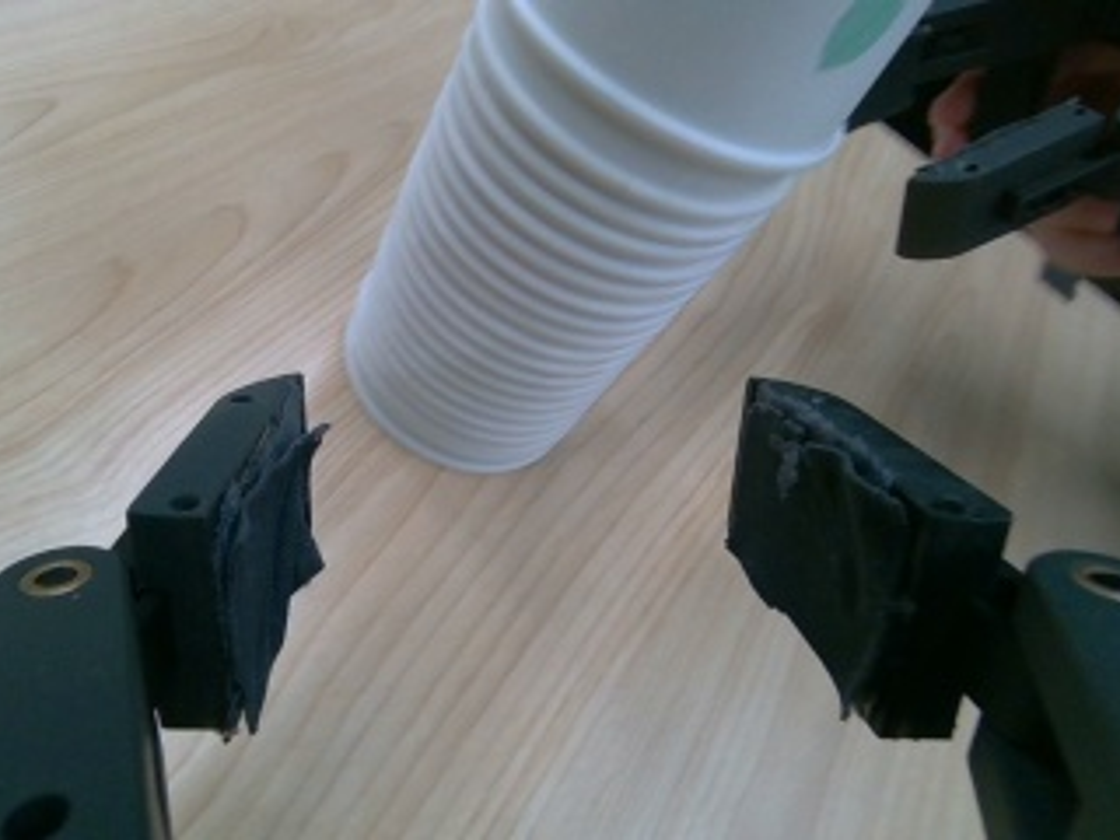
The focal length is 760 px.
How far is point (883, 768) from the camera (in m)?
0.208
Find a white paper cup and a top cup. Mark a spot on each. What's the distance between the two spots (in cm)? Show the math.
White paper cup: pixel (579, 204), depth ≈ 13.8 cm
Top cup: pixel (663, 50), depth ≈ 11.9 cm
Difference across the image ≈ 2.1 cm
Depth difference = 13.8 - 11.9 = 1.9 cm
Straight-line distance = sqrt(difference across the image^2 + depth difference^2) = sqrt(2.1^2 + 1.9^2) = 2.8 cm
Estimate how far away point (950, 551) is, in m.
0.069
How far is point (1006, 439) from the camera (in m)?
0.317
